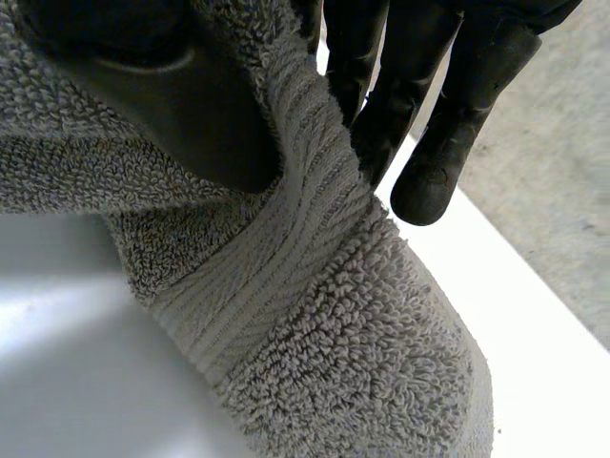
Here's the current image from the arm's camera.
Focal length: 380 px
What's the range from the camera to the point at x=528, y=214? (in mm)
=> 625 mm, roughly.
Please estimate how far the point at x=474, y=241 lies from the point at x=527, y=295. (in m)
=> Straight line: 0.101 m.
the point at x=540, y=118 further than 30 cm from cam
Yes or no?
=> yes
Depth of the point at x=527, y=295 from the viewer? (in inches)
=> Roughly 20.4 in.
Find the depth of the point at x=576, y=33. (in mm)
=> 543 mm, roughly.
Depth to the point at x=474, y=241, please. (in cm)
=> About 53.7 cm.
